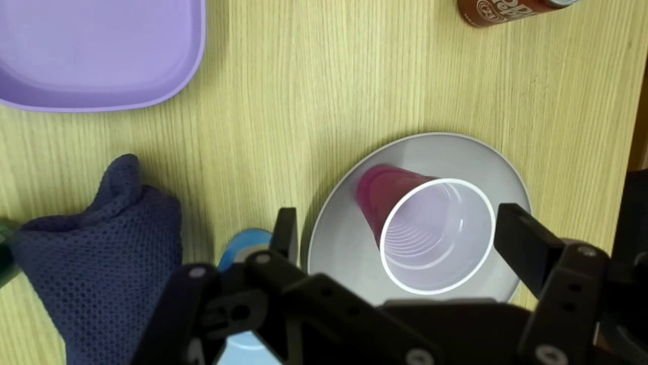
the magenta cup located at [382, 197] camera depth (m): 0.300
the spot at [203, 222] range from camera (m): 0.354
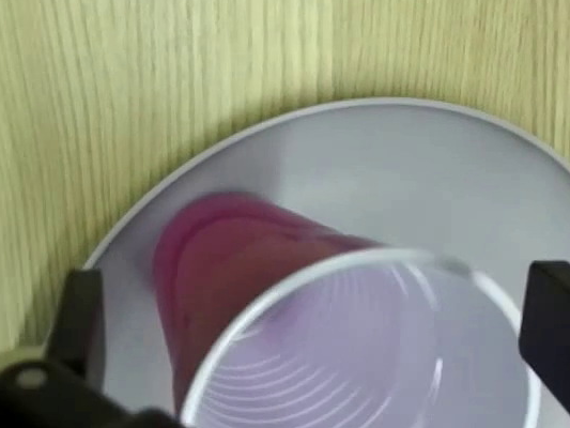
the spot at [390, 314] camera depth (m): 0.248
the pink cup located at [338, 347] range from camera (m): 0.272
